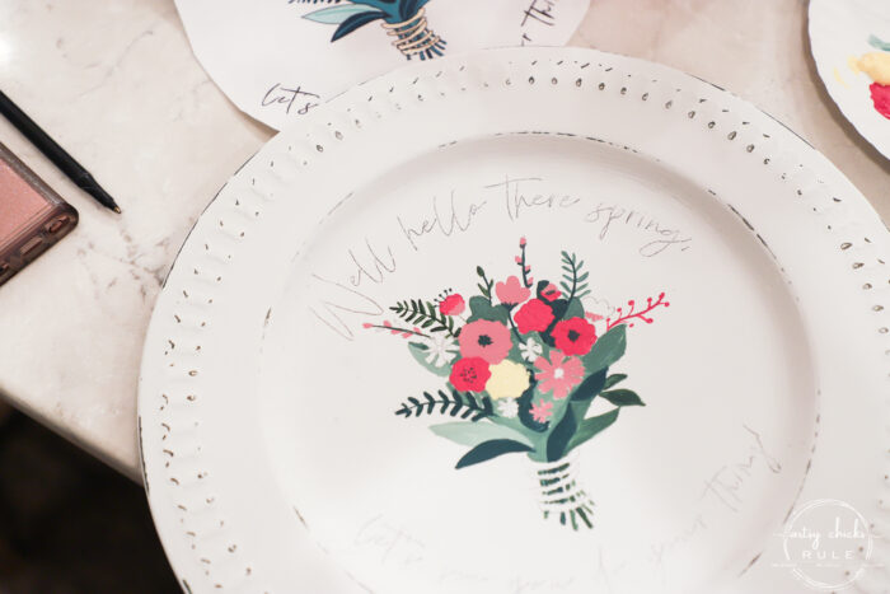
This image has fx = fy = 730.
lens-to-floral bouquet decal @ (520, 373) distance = 13.1 inches
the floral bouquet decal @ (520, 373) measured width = 4.9 inches
